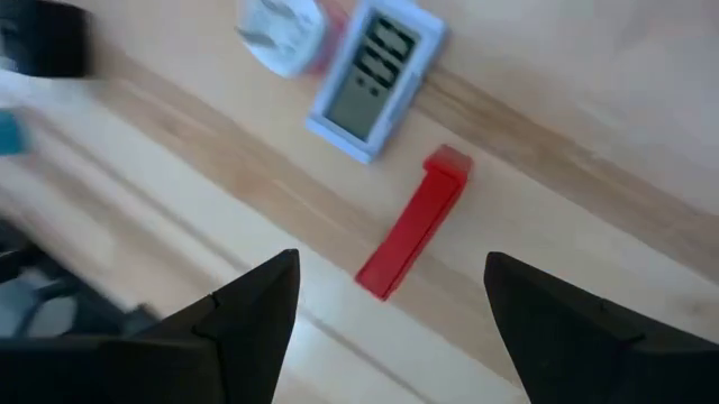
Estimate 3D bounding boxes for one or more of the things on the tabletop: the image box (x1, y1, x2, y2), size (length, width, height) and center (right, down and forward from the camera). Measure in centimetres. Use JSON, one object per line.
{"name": "red plastic block", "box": [355, 145, 473, 301], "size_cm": [6.0, 1.6, 3.4], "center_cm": [2.4, 0.7, 15.2]}

